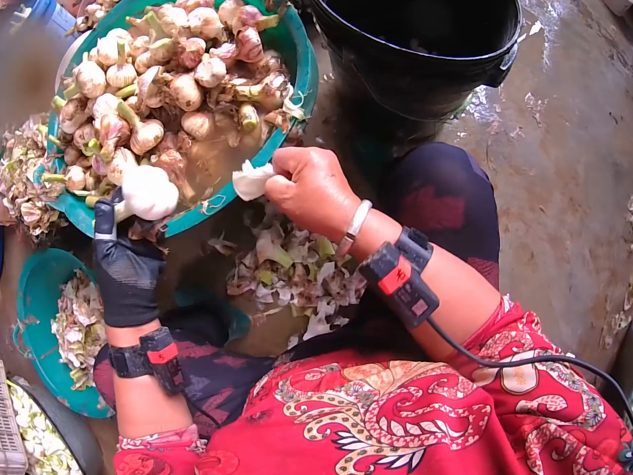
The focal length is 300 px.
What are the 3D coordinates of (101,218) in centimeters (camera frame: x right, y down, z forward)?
(-21.5, -1.5, 24.7)

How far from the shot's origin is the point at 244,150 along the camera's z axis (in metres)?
0.424

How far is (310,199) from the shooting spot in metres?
0.262

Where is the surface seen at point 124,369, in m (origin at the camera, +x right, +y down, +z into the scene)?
(-0.194, 0.148, 0.248)

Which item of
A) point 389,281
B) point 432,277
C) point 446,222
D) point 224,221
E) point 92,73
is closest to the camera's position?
point 389,281

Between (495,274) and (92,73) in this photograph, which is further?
(92,73)

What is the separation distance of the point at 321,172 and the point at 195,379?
1.122 feet

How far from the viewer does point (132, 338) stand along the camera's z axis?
26.3 cm

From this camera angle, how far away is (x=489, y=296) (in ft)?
0.820

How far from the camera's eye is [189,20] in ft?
1.151

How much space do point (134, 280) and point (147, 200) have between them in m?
0.089

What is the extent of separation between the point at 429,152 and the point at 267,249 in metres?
0.466

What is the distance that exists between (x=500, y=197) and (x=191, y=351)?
81.4 cm

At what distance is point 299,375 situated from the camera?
28.9 centimetres

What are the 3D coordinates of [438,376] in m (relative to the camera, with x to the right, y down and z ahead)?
(0.103, 0.114, 0.213)

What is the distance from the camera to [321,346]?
37.5 cm

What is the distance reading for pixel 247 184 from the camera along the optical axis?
1.051 ft

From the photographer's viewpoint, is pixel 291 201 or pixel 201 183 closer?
pixel 291 201

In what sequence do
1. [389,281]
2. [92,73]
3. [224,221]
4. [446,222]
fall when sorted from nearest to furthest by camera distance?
[389,281] < [446,222] < [92,73] < [224,221]

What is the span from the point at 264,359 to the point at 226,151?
13.43 inches

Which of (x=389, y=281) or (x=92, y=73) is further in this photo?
(x=92, y=73)

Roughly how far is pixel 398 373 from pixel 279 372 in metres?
0.153

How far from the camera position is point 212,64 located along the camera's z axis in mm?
363
